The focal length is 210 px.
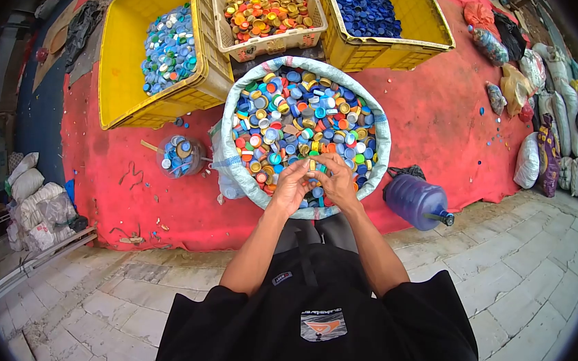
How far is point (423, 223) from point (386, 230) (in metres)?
0.368

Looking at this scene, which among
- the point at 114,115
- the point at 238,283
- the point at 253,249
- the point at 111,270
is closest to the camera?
the point at 238,283

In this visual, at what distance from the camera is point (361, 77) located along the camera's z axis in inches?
44.68

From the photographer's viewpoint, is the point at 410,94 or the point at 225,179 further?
the point at 410,94

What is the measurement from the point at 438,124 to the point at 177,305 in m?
1.652

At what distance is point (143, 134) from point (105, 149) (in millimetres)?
410

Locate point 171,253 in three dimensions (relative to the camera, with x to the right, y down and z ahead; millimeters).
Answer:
(-850, 527, 1292)

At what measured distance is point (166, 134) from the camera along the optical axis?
3.965 ft

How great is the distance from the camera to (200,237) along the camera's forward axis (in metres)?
1.356

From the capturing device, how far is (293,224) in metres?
0.799

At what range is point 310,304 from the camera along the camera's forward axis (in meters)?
0.309

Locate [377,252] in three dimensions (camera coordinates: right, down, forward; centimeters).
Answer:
(17.6, 14.2, 37.3)

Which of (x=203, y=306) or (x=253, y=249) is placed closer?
(x=203, y=306)

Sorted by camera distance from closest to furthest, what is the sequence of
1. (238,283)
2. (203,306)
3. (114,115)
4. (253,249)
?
(203,306) < (238,283) < (253,249) < (114,115)

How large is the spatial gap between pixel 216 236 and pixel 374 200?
108.1cm

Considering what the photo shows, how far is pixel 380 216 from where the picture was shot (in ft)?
4.056

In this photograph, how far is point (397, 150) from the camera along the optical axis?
1209 mm

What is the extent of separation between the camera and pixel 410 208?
0.955 metres

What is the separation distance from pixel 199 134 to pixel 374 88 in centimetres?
112.0

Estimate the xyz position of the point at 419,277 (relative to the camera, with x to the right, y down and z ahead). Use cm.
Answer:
(54.8, 40.5, 68.8)

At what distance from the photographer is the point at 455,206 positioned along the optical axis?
49.51 inches

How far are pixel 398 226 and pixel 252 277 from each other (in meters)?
1.102

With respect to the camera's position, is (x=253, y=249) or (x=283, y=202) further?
(x=283, y=202)
